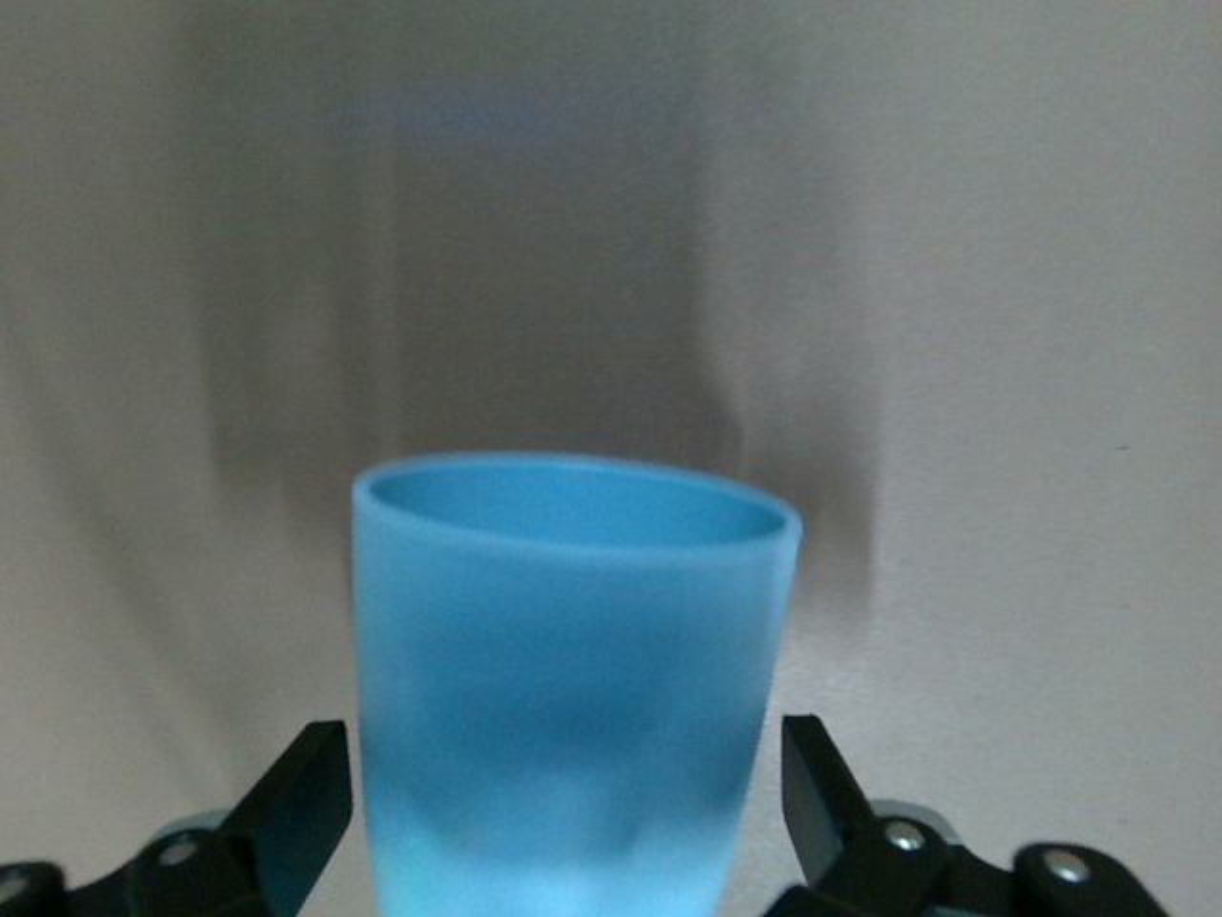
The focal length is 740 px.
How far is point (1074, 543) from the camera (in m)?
0.166
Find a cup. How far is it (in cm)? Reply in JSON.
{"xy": [575, 652], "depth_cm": 11.0}
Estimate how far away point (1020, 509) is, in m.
0.165
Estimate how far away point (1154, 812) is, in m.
0.178
